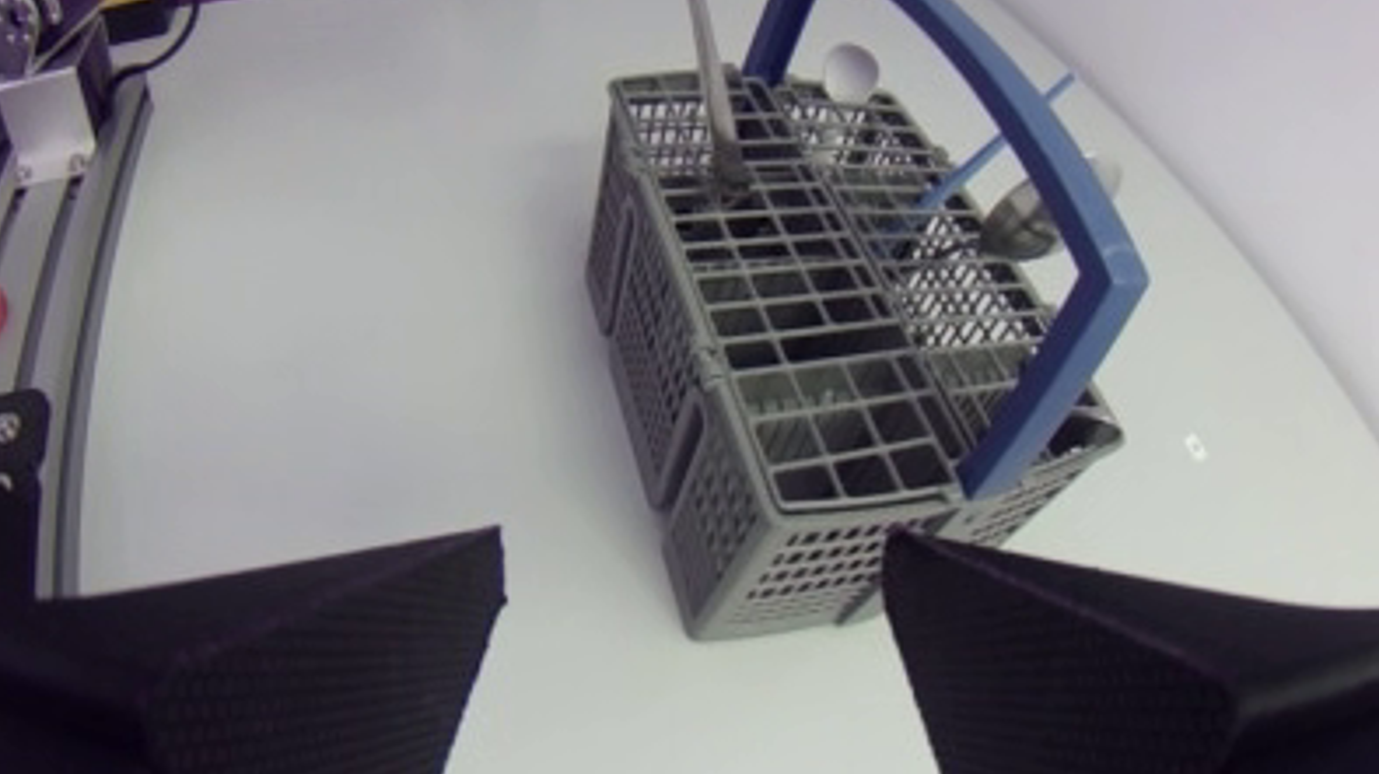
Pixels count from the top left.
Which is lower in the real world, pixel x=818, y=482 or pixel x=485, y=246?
pixel x=485, y=246
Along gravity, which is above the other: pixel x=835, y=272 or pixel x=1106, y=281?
pixel x=1106, y=281
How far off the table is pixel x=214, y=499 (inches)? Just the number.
0.0
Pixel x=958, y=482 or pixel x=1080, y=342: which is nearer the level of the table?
pixel x=958, y=482
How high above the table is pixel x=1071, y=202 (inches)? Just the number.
8.3
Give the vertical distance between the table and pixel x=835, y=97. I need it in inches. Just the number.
4.7
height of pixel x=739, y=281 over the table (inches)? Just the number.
4.6
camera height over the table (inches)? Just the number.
12.1
